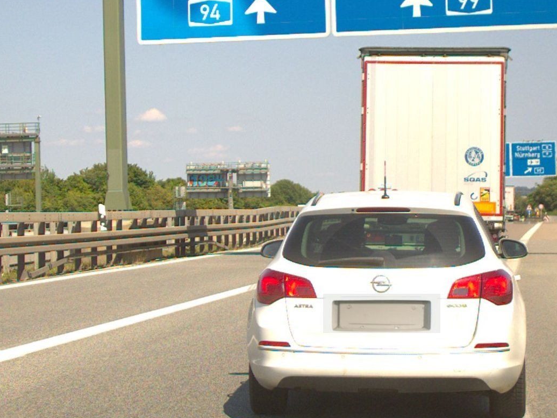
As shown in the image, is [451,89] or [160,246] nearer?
[451,89]

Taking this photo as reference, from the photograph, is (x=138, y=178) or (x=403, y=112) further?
(x=138, y=178)

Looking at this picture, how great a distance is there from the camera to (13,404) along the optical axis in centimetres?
1271

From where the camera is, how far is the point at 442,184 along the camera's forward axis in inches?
1262

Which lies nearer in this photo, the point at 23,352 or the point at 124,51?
the point at 23,352

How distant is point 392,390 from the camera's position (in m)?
10.5

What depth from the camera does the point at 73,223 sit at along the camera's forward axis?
3624cm

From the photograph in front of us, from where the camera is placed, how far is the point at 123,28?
44.0 m

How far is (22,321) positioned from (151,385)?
700cm

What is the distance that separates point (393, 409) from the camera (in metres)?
11.2

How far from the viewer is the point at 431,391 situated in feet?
34.3

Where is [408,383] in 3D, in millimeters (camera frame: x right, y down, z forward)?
(762, 1011, 10825)

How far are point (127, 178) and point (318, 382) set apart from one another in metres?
33.6

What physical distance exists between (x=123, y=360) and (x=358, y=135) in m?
16.3

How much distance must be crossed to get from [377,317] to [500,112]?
2190 cm

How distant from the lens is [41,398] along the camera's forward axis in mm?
12999

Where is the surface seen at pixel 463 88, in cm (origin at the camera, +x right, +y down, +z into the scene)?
(324, -209, 3235)

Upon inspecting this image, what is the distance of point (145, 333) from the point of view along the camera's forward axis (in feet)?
63.6

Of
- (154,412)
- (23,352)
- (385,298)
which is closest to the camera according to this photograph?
(385,298)

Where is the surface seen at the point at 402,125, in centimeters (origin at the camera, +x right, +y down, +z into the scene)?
(217, -145, 3245)

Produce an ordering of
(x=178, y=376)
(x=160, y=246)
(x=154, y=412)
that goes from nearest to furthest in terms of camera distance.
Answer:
(x=154, y=412)
(x=178, y=376)
(x=160, y=246)

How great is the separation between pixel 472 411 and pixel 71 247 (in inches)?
956

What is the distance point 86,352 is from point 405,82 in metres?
16.0
